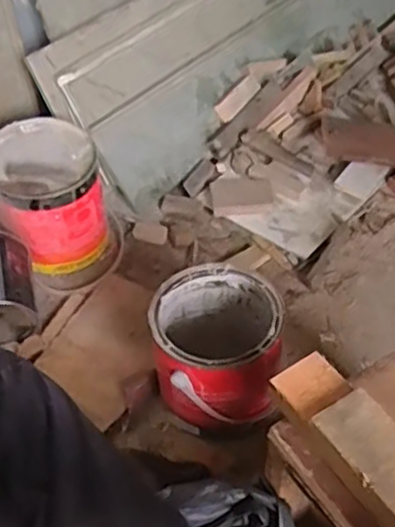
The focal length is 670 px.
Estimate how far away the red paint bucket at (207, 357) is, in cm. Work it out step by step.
Edge pixels: (214, 263), (214, 431)
Real size ≈ 20.4 cm
Size in pixels = 431 - 263 = 168 px
Distance from the camera = focal length × real size / size in pixels = 670 × 20.4 / 168 = 81.4 cm
